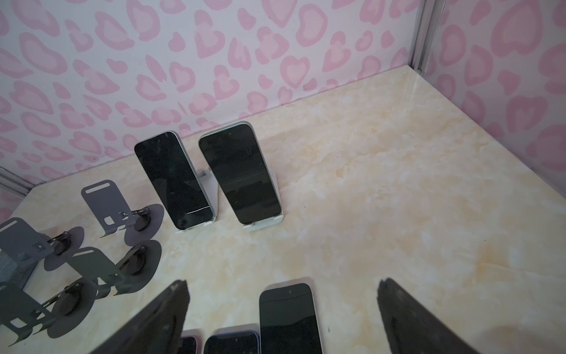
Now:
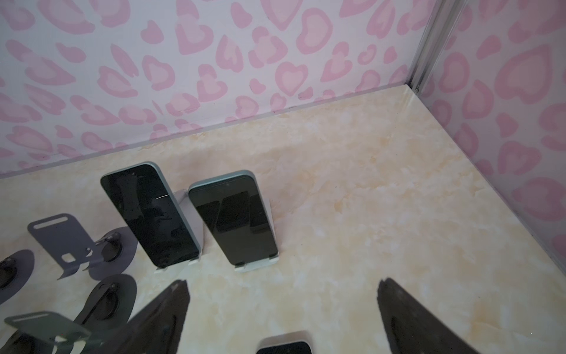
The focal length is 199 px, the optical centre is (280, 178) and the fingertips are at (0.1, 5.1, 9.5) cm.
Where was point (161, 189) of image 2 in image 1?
[181, 155]
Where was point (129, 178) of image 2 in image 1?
[156, 144]
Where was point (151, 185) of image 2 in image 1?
[173, 151]
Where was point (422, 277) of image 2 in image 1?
[423, 226]
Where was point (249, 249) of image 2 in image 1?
[256, 209]
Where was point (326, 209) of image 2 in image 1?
[328, 176]
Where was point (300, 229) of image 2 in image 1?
[303, 194]
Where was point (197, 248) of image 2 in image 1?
[212, 213]
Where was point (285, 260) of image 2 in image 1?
[289, 220]
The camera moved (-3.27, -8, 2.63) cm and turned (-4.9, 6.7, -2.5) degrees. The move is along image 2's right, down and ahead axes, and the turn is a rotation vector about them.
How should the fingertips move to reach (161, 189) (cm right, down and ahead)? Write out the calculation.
Match in image 1: (181, 155)
Lens distortion: small
With the camera's turn undone = (181, 155) rotated by (4.9, -6.7, 2.5) degrees = (150, 130)
Disparity in y = 130 - 189 = -59 px
Pixels from centre = 130 - 178 = -48 px
Depth = (focal length · move down - pixels from centre · move ahead) / disparity = (199 · (-8) - (-48) · 2.63) / (-59) = (-1592 - (-126.24)) / (-59) = -1465.76 / (-59) = 24.8 cm
Right of the camera = (x - centre x) · depth / focal length = (161 - 280) · 24.8 / 199 = -14.8 cm
Down from the camera = (y - centre y) · depth / focal length = (189 - 178) · 24.8 / 199 = 1.4 cm
From the fingertips = (right, down, depth) - fingertips = (-14.8, 1.4, 24.8) - (0.1, 5.1, 9.5) = (-14.9, -3.7, 15.3) cm
Between the fingers? no
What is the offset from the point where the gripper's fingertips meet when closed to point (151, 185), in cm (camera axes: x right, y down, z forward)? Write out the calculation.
Match in image 1: (173, 151)
Lens distortion: small
With the camera's turn undone = (173, 151) rotated by (4.9, -6.7, 2.5) degrees = (140, 125)
Disparity in y = 125 - 185 = -60 px
Pixels from centre = 125 - 178 = -53 px
Depth = (focal length · move down - pixels from centre · move ahead) / disparity = (199 · (-8) - (-53) · 2.63) / (-60) = (-1592 - (-139.39)) / (-60) = -1452.61 / (-60) = 24.2 cm
Right of the camera = (x - centre x) · depth / focal length = (151 - 280) · 24.2 / 199 = -15.7 cm
Down from the camera = (y - centre y) · depth / focal length = (185 - 178) · 24.2 / 199 = 0.9 cm
From the fingertips = (right, down, depth) - fingertips = (-15.7, 0.9, 24.2) - (0.1, 5.1, 9.5) = (-15.8, -4.2, 14.7) cm
Between the fingers? no
